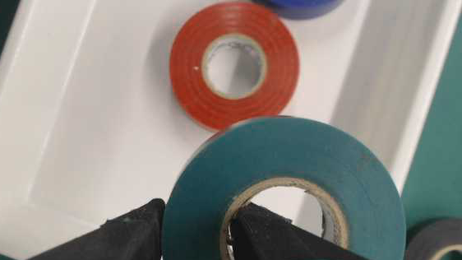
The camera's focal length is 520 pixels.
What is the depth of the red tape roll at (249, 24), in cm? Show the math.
Physical size ≈ 7.2 cm
Edge pixels: (171, 80), (295, 46)
Size in pixels = √((295 - 171)² + (80 - 46)²) = 129 px
Distance from the camera = focal length × physical size / size in pixels = 520 × 7.2 / 129 = 29.0 cm
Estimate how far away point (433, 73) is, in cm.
27.4
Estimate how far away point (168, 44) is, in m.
0.32
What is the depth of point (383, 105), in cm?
29.8
